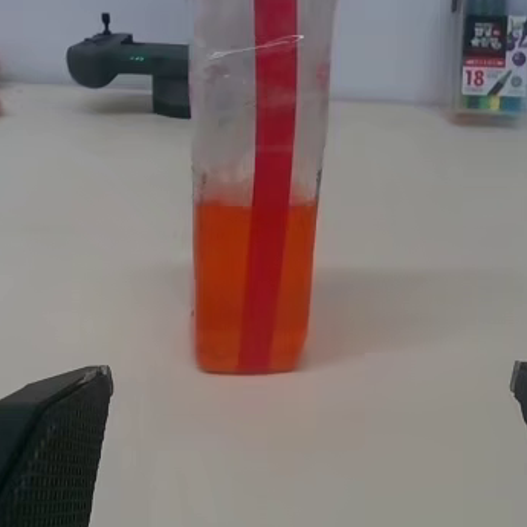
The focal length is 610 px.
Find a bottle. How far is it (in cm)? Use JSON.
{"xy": [261, 14], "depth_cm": 17.7}
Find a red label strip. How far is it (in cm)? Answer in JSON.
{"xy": [269, 260], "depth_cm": 20.9}
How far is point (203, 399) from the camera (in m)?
0.21
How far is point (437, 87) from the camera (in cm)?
67.6
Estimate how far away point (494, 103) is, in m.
0.60
